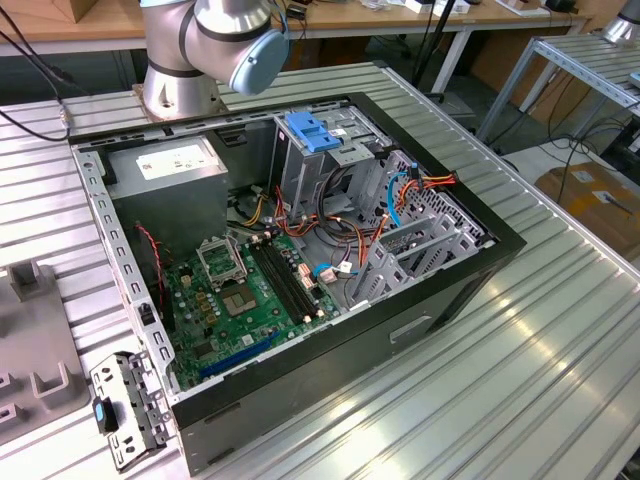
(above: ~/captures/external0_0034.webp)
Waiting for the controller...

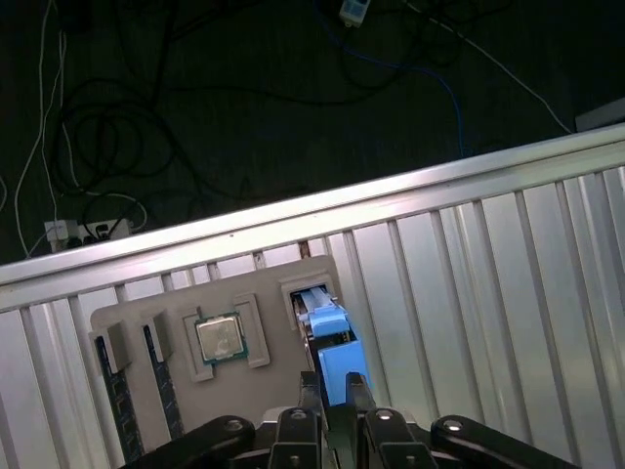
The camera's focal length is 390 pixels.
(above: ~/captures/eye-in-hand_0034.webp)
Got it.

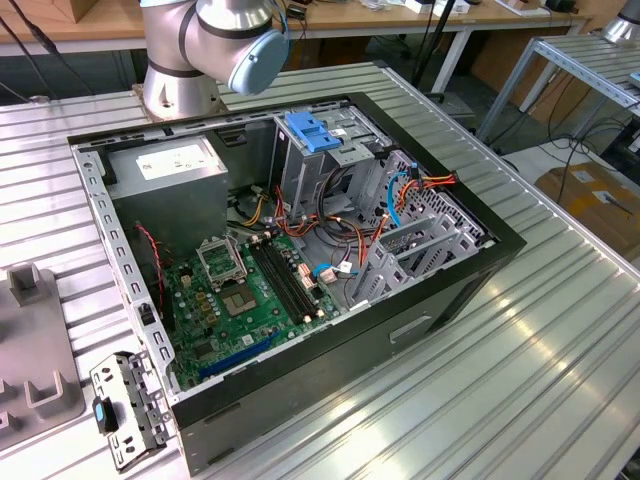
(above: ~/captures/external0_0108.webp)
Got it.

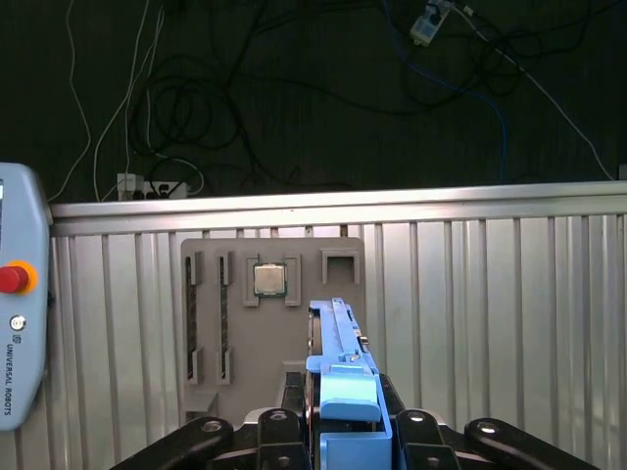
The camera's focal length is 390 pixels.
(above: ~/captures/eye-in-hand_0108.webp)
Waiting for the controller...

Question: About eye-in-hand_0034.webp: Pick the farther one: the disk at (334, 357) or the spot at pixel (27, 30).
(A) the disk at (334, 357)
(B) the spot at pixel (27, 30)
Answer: (B) the spot at pixel (27, 30)

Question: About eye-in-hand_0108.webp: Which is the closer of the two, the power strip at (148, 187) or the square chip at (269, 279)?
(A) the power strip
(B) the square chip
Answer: (B) the square chip

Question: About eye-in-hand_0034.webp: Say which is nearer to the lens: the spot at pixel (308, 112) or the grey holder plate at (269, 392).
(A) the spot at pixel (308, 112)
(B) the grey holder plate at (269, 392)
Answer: (B) the grey holder plate at (269, 392)

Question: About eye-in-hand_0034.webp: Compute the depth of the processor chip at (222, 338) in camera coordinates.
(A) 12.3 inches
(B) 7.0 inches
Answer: (A) 12.3 inches

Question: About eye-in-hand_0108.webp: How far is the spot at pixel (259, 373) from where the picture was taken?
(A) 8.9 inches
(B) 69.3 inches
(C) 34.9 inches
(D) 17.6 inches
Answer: (D) 17.6 inches

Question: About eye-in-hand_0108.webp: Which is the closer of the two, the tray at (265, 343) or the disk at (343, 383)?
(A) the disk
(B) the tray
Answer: (A) the disk

